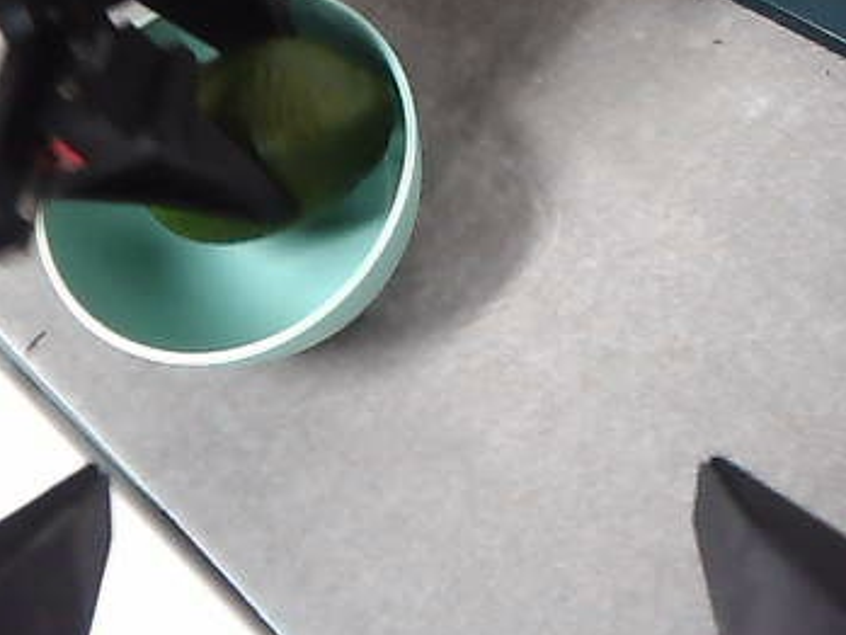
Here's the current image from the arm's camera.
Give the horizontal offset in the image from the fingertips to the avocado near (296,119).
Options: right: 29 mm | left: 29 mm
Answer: left: 29 mm
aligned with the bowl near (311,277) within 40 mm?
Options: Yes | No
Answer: No
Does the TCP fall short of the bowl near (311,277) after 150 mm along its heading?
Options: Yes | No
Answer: Yes
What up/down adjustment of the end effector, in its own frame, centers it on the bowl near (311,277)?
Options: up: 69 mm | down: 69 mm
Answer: down: 69 mm
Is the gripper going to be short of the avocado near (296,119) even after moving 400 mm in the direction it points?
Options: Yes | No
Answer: No
